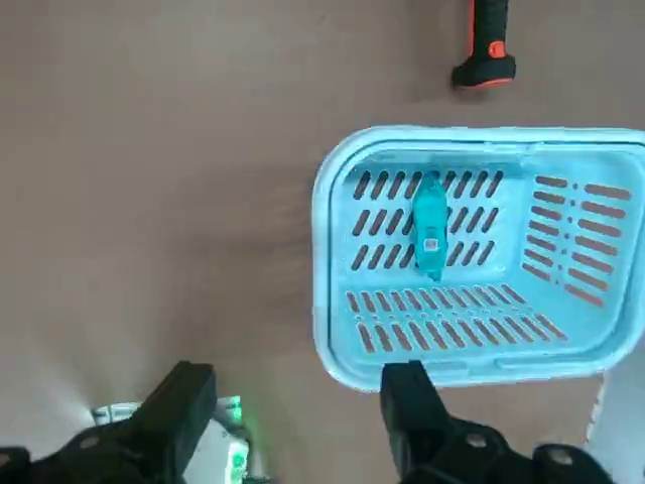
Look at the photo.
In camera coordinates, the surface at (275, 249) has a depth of 0.496 m.
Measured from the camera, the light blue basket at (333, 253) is 0.319 m away.
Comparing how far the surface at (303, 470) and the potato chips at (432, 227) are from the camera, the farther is the surface at (303, 470).
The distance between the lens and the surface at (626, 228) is 0.374 m.
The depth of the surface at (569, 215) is 0.437 m.
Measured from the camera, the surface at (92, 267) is 0.474 m away.
